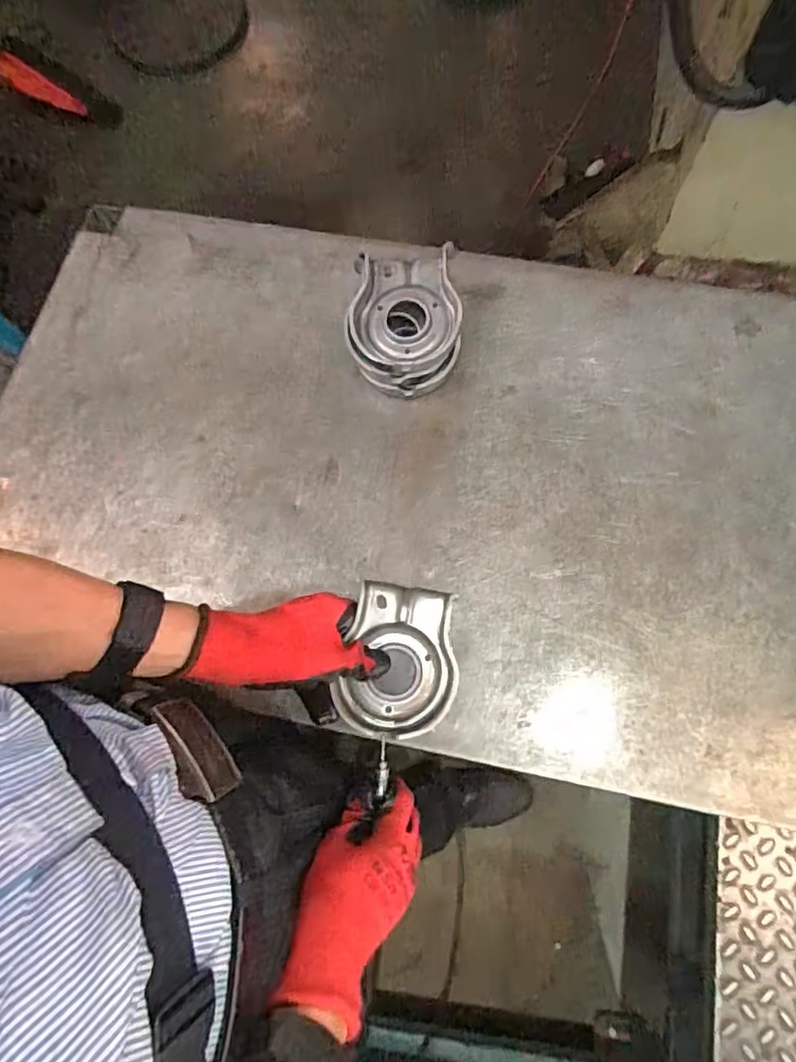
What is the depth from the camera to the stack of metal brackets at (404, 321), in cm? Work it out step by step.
Edge pixels: (405, 255), (405, 399)
Real size parallel to the image plane ≈ 14.4 cm
Apparent size = 399 - 255 = 144 px
Focal length ≈ 580 px
Depth = focal length × real size / apparent size = 580 × 14.4 / 144 = 58.0 cm
